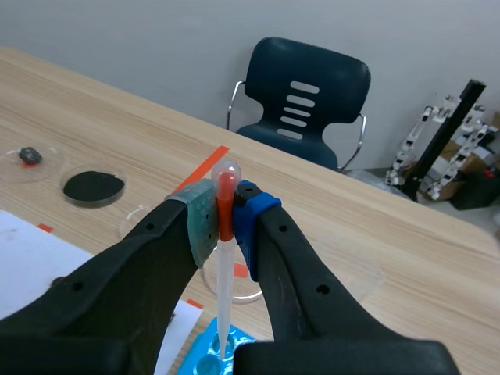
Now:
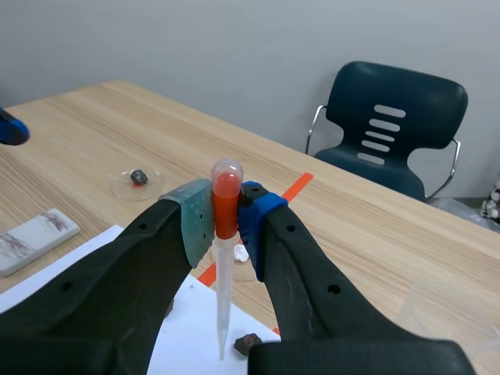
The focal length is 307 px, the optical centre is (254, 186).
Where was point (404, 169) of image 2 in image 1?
[320, 143]
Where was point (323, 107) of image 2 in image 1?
[242, 83]
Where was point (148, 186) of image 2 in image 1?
[42, 165]
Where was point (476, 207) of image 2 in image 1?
[382, 176]
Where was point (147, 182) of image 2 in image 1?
[41, 161]
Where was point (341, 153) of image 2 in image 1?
[263, 129]
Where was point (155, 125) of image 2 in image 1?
[50, 98]
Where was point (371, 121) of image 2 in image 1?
[288, 97]
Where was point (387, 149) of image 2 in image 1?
[304, 124]
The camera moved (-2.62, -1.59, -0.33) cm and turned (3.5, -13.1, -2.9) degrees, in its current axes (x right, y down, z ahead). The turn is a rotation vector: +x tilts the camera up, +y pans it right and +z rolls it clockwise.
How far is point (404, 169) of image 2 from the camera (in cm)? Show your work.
In image 1: (320, 143)
Lens distortion: small
Without the rotation = (320, 143) rotated by (-3.5, 13.1, 2.9) degrees = (400, 165)
Shift in x = 400 - 404 = -4 px, too small to triangulate
Estimated depth ≈ 119.3 cm
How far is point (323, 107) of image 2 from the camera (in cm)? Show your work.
In image 1: (242, 83)
Lens distortion: small
Without the rotation = (242, 83) rotated by (-3.5, 13.1, 2.9) degrees = (317, 103)
Shift in x = 317 - 323 = -6 px, too small to triangulate
Estimated depth ≈ 115.2 cm
